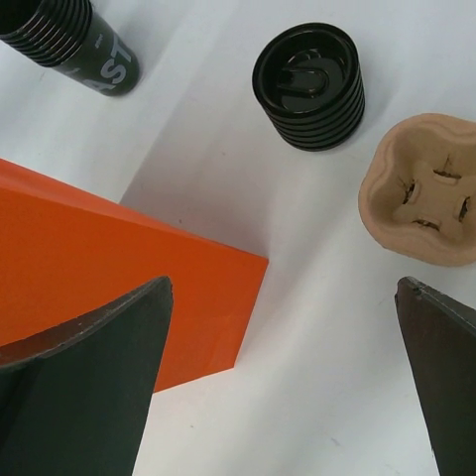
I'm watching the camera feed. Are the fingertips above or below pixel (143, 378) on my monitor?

Above.

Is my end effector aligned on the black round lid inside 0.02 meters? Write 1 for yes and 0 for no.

0

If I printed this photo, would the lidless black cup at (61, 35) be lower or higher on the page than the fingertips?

Higher.

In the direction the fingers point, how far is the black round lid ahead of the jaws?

0.241 meters.

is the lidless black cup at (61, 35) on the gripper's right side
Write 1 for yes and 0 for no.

0

